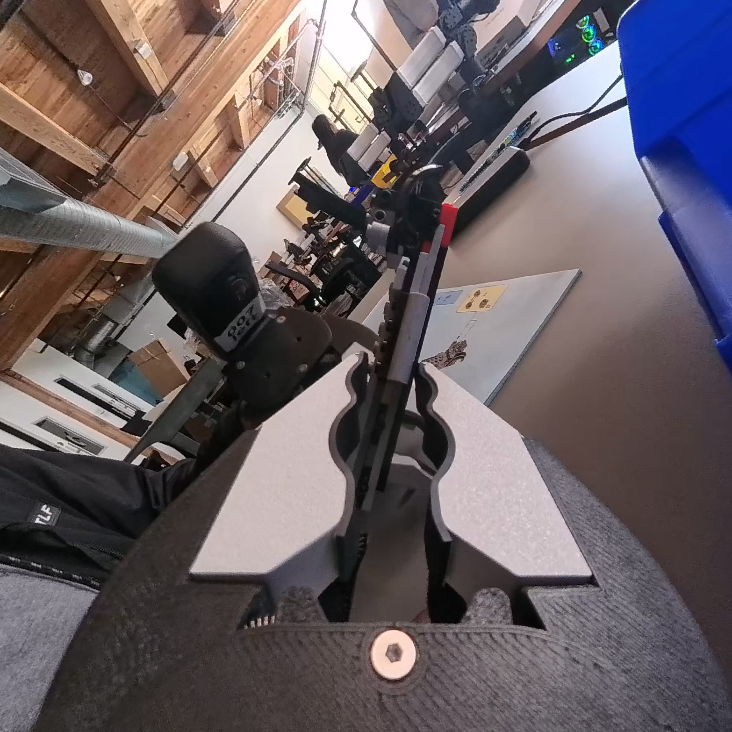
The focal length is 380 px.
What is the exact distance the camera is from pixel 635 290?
0.197 m

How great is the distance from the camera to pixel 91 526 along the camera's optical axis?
311mm

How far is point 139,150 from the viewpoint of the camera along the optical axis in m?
5.337

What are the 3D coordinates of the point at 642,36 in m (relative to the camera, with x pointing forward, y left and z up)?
(0.159, -0.117, 0.136)

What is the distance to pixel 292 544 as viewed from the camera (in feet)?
0.219

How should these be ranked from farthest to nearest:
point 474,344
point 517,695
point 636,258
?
point 474,344 > point 636,258 > point 517,695

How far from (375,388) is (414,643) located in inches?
3.86

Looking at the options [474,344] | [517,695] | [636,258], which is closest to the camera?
[517,695]

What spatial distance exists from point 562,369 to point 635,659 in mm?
174

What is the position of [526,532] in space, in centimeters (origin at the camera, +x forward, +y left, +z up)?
(6.7, -3.1, -3.2)

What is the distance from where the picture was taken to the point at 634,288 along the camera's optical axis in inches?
7.78

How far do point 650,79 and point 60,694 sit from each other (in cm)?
26.2

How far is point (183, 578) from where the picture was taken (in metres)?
0.063

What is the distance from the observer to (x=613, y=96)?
0.388 metres

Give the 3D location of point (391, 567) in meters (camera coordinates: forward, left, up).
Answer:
(0.204, -0.017, -0.116)

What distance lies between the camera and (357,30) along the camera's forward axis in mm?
5300

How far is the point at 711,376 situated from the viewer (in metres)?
0.136

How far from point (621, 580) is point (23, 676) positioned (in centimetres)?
28.6

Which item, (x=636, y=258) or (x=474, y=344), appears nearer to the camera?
(x=636, y=258)

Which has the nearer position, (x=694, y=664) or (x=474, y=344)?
(x=694, y=664)

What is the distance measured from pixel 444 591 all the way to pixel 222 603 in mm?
142

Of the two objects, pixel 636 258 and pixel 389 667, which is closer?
pixel 389 667

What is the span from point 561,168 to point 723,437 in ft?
1.121
